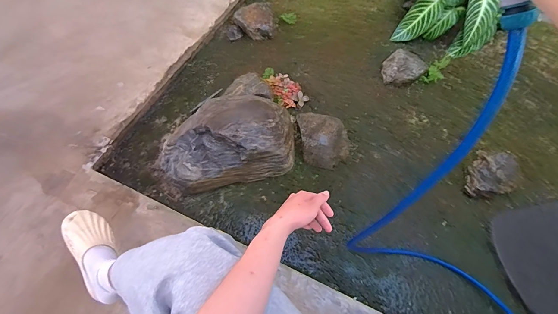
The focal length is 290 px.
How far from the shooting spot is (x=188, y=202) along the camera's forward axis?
3.749 ft

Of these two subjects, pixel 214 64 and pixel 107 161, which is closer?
pixel 107 161

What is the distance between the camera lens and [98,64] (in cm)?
133.8

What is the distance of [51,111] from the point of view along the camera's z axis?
118.7cm

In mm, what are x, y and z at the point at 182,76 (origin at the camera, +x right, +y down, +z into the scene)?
(-473, -395, 1401)

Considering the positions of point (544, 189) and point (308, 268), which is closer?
point (308, 268)

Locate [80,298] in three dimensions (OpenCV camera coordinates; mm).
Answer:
(-640, 457, 915)

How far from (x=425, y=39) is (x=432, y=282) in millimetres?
1166

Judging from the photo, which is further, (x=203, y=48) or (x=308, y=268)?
(x=203, y=48)

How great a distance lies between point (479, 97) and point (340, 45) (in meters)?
0.69

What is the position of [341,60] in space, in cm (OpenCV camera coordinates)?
(31.7, -49.3, 146.8)

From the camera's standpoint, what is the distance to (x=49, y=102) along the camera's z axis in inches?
47.24

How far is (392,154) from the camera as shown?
1267 mm

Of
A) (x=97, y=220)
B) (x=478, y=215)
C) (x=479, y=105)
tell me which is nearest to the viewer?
(x=97, y=220)

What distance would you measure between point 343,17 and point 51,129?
57.11 inches

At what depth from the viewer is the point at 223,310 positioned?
14.13 inches

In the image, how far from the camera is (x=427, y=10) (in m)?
1.42

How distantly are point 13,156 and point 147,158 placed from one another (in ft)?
1.54

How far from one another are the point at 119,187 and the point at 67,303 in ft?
1.33

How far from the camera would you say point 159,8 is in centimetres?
156.2

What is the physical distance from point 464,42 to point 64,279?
6.298 feet

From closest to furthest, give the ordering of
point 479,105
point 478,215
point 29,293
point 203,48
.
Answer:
1. point 29,293
2. point 478,215
3. point 479,105
4. point 203,48

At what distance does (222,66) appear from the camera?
146.1 cm
